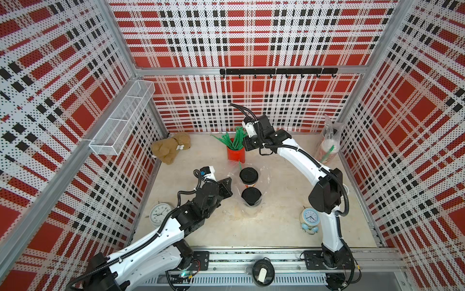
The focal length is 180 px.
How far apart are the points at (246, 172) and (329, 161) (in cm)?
49.3
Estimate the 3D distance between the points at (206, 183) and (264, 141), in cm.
25.1
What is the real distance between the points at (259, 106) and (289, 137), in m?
0.553
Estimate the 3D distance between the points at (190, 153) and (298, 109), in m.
0.747
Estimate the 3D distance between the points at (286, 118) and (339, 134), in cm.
40.6
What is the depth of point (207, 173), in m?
0.661
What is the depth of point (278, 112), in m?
1.170
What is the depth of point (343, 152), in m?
1.176
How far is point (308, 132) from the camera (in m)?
1.259
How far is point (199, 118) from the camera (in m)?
1.195
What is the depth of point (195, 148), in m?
1.146
